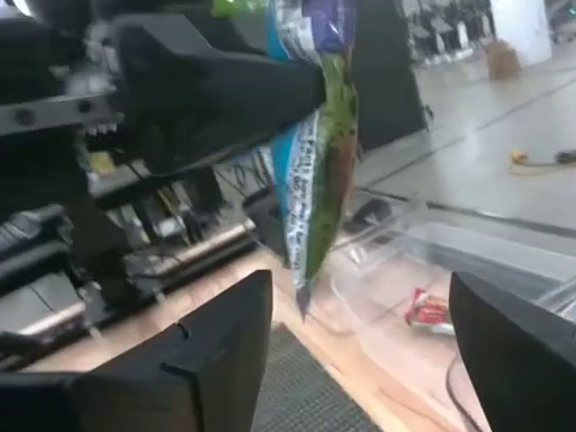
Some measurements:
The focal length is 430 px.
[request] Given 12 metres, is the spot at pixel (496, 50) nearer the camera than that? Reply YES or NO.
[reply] YES.
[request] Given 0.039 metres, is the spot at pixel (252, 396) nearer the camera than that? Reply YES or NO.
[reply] NO.
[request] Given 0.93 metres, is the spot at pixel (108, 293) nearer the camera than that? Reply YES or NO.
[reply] YES.
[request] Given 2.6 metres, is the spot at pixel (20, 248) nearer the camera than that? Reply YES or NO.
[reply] YES.
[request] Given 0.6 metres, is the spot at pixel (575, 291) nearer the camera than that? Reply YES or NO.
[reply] YES.
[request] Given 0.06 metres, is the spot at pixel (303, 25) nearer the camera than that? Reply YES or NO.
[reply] NO.
